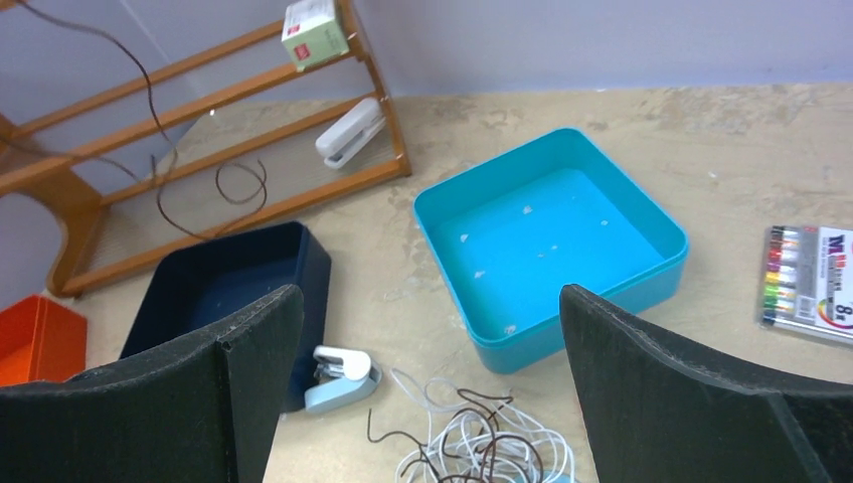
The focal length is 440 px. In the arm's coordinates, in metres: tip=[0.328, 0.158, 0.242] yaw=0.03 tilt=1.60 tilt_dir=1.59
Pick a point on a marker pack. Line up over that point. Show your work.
Marker pack: at (807, 274)
Where the gripper would land: (523, 465)
Gap right in the picture ≈ 0.236 m
Gap up in the picture ≈ 0.115 m
Picture right, in the arm's axes = (cos(yaw), sin(yaw)) = (cos(0.03), sin(0.03)) = (1.000, 0.030)
Picture up, in the arm's axes = (-sin(yaw), cos(yaw)) = (-0.030, 1.000)
Move = gap right × picture right + gap up × picture up = 0.236 × (1.000, 0.030) + 0.115 × (-0.030, 1.000) = (0.233, 0.122) m
Goal = tip + move = (0.328, 0.158) + (0.233, 0.122) = (0.561, 0.280) m
Length of the move = √(0.233² + 0.122²) = 0.263 m
Lined up already (within 0.02 m)? 0.263 ≥ 0.02, so no
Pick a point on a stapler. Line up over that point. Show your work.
Stapler: at (347, 369)
Where the gripper would land: (523, 465)
Gap right in the picture ≈ -0.136 m
Gap up in the picture ≈ 0.078 m
Picture right, in the arm's axes = (cos(yaw), sin(yaw)) = (cos(0.03), sin(0.03)) = (1.000, 0.030)
Picture up, in the arm's axes = (-sin(yaw), cos(yaw)) = (-0.030, 1.000)
Move = gap right × picture right + gap up × picture up = -0.136 × (1.000, 0.030) + 0.078 × (-0.030, 1.000) = (-0.138, 0.074) m
Goal = tip + move = (0.328, 0.158) + (-0.138, 0.074) = (0.190, 0.232) m
Length of the move = √((-0.138)² + 0.074²) = 0.157 m
Lined up already (within 0.02 m)? 0.157 ≥ 0.02, so no
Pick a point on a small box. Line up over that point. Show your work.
Small box: at (312, 34)
Where the gripper would land: (523, 465)
Gap right in the picture ≈ -0.127 m
Gap up in the picture ≈ 0.335 m
Picture right, in the arm's axes = (cos(yaw), sin(yaw)) = (cos(0.03), sin(0.03)) = (1.000, 0.030)
Picture up, in the arm's axes = (-sin(yaw), cos(yaw)) = (-0.030, 1.000)
Move = gap right × picture right + gap up × picture up = -0.127 × (1.000, 0.030) + 0.335 × (-0.030, 1.000) = (-0.137, 0.331) m
Goal = tip + move = (0.328, 0.158) + (-0.137, 0.331) = (0.191, 0.489) m
Length of the move = √((-0.137)² + 0.331²) = 0.358 m
Lined up already (within 0.02 m)? 0.358 ≥ 0.02, so no
